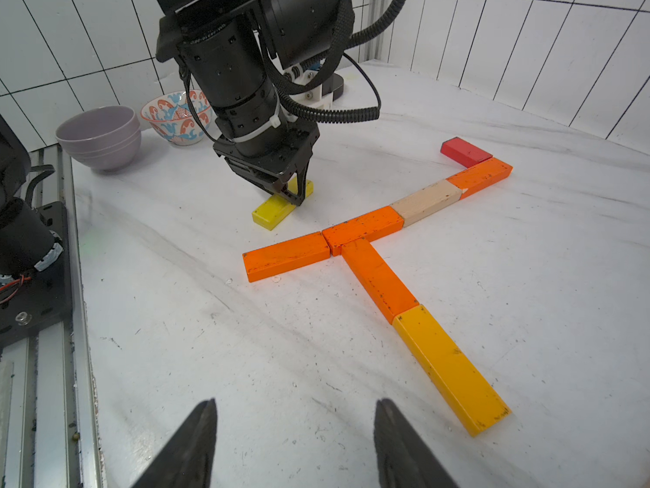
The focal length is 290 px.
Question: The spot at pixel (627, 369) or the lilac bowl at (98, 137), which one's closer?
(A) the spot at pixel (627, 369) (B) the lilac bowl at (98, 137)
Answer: (A) the spot at pixel (627, 369)

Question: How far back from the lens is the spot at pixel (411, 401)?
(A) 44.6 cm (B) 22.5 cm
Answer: (B) 22.5 cm

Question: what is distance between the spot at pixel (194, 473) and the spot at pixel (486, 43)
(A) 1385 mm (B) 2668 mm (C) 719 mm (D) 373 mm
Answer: (C) 719 mm

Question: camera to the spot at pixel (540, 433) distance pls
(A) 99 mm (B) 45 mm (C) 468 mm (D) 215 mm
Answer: (D) 215 mm

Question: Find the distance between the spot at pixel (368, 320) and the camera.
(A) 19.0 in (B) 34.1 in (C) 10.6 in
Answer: (C) 10.6 in

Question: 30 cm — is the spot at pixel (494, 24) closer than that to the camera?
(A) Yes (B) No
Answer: (B) No

